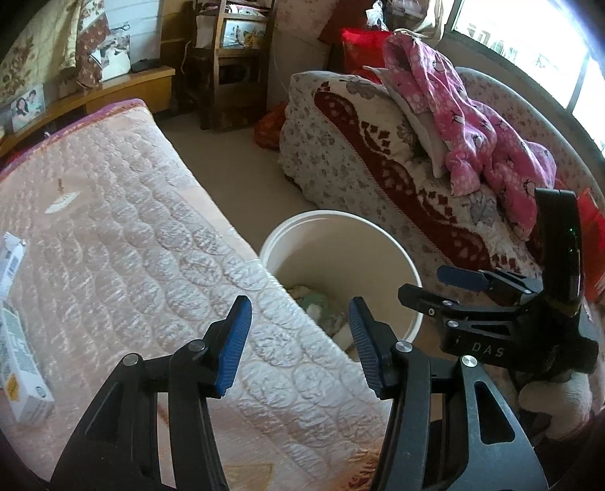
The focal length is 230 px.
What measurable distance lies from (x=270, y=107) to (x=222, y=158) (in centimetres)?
55.7

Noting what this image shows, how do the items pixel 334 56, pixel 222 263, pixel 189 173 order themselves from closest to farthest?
pixel 222 263, pixel 189 173, pixel 334 56

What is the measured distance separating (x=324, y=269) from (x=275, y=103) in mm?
1256

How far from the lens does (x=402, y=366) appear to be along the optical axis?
67mm

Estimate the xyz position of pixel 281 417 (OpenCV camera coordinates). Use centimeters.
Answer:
(-1.3, 11.9, 13.1)

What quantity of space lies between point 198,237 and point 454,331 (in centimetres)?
22.1

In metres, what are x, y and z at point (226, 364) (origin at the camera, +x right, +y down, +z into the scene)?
(-0.026, 0.042, 0.072)

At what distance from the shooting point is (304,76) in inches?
25.41

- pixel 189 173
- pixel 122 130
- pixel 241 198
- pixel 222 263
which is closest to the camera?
pixel 222 263

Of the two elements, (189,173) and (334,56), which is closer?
(189,173)

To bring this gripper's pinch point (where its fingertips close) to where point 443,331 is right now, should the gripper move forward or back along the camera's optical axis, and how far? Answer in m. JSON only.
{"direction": "back", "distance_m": 0.022}

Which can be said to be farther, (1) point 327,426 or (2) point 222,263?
(2) point 222,263

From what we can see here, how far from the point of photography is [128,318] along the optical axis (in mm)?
148

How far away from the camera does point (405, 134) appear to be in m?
0.543

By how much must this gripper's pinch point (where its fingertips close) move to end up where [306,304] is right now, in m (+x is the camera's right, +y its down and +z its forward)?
(0.016, 0.094, 0.382)

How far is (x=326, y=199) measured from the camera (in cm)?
85.2

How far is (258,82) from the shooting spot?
112.6 centimetres

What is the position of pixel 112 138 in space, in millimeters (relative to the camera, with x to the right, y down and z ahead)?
(-350, -203, 295)

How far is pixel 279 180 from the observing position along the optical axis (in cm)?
101.1

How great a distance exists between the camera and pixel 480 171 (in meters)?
0.523

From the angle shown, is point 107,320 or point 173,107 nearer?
point 107,320

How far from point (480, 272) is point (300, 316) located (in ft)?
0.583

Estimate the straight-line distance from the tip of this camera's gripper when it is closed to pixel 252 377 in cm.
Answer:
7.0

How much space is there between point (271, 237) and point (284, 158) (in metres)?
0.705

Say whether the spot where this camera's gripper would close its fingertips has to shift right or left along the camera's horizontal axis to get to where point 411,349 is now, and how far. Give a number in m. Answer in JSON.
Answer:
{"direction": "right", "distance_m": 0.041}

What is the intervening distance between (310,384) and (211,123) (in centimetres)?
138.9

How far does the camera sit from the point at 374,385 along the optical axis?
0.225 ft
